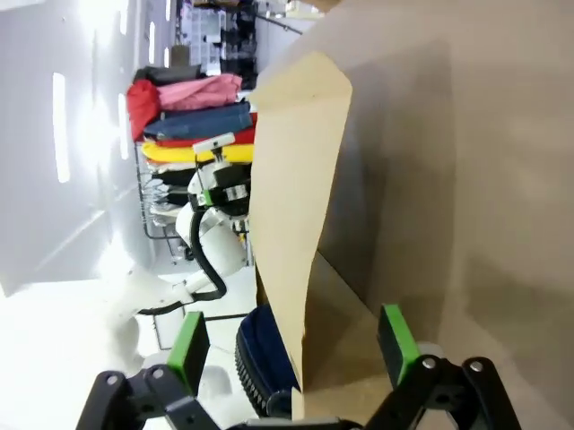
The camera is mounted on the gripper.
farther from lens, point 345,13 or point 151,36	point 151,36
point 72,68 depth (from camera) (m)	2.7
range to point 173,16 (m)	5.7
Distance (point 72,68, point 173,16) (m)	4.1
less depth (point 388,340 vs point 104,416)	point 104,416
point 43,83 distance from lens (m)	2.2
point 151,36 → point 388,340 length (m)	7.7
